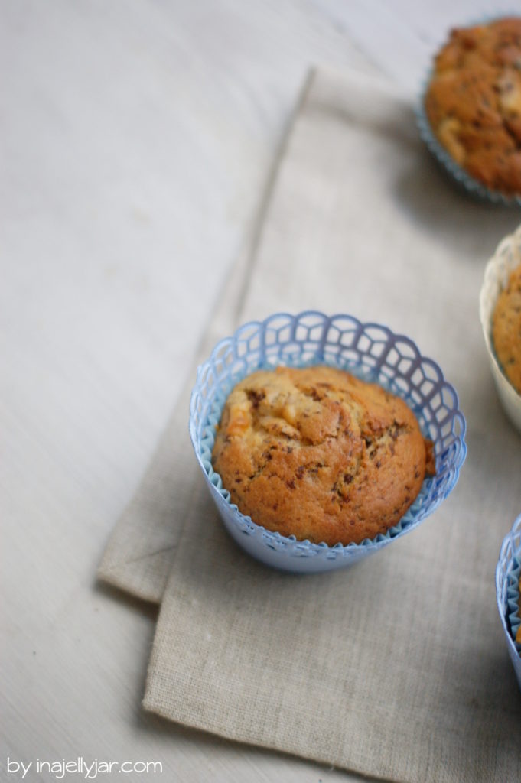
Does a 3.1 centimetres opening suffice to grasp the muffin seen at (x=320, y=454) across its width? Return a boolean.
false
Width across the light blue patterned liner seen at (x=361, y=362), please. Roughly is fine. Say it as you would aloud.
eight centimetres
